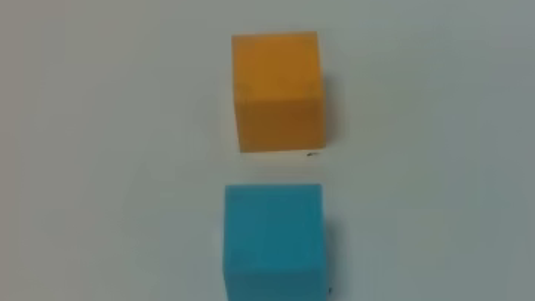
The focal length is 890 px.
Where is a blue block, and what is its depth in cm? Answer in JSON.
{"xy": [276, 236], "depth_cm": 36.1}
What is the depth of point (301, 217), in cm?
36.6
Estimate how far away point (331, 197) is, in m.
0.421
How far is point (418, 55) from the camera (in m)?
0.481
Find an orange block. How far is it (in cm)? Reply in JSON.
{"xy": [279, 80], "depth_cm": 41.0}
